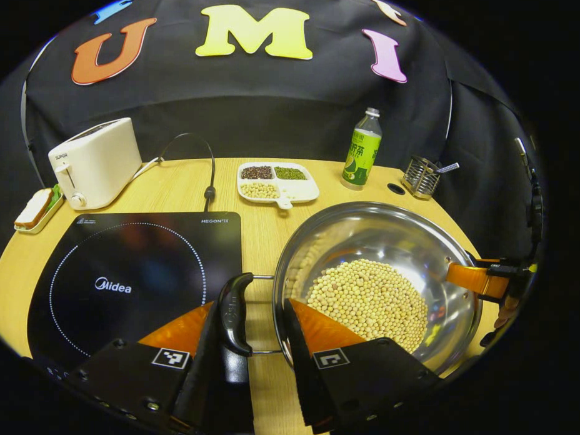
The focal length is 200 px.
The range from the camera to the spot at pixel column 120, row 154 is 28 centimeters.
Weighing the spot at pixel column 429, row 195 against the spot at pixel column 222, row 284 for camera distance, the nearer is the spot at pixel column 222, row 284.
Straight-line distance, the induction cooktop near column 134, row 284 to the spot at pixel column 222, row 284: 9 centimeters.
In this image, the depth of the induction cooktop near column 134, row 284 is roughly 13 centimeters.
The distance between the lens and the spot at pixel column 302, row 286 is 19 centimeters.
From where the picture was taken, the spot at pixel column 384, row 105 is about 52 centimeters away.
